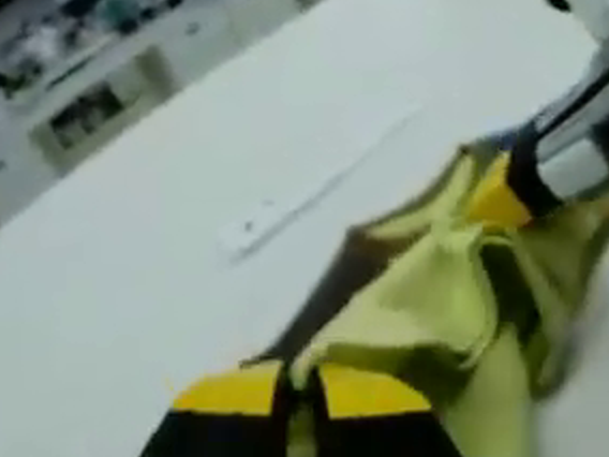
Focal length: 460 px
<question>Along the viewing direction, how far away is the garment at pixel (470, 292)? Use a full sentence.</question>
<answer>The camera is separated from the garment at pixel (470, 292) by 179 mm.</answer>
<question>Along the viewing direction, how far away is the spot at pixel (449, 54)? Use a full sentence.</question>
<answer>The camera is separated from the spot at pixel (449, 54) by 516 mm.</answer>
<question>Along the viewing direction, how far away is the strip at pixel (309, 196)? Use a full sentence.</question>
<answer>The camera is separated from the strip at pixel (309, 196) by 417 mm.</answer>
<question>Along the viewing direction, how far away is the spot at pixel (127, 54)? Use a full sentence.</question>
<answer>The camera is separated from the spot at pixel (127, 54) by 2086 mm.</answer>
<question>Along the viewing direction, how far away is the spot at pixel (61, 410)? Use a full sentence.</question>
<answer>The camera is separated from the spot at pixel (61, 410) by 331 mm.</answer>
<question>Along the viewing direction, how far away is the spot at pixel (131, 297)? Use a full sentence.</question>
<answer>The camera is separated from the spot at pixel (131, 297) by 417 mm.</answer>
